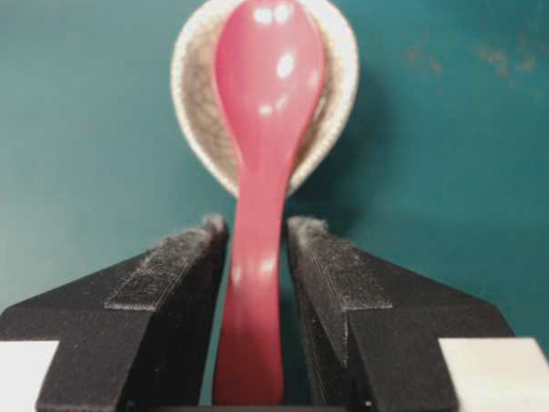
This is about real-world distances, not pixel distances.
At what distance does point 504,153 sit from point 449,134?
0.020 metres

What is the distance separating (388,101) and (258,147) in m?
0.067

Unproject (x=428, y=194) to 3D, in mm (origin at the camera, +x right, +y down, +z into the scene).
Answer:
(54, -4, 206)

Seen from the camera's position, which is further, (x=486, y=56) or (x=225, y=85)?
(x=486, y=56)

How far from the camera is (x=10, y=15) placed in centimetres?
26.1

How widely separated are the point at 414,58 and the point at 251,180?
0.327 ft

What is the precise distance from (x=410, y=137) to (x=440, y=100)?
0.022 m

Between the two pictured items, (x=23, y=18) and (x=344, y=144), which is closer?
(x=344, y=144)

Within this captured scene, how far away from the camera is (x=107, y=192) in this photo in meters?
0.212

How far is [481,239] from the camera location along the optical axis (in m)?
0.196

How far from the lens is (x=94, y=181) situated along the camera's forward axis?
0.215 m

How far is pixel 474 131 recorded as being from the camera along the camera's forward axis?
0.716ft

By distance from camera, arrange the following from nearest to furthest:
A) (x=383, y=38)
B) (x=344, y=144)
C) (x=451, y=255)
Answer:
(x=451, y=255), (x=344, y=144), (x=383, y=38)

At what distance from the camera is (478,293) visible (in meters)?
0.187

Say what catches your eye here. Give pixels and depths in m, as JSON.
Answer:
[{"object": "pink-red spoon", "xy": [265, 161], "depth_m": 0.183}]

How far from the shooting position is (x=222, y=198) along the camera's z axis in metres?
0.209

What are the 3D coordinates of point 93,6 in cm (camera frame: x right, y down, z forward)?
(-8.1, -8.9, 26.1)

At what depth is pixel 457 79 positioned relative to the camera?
0.757 feet
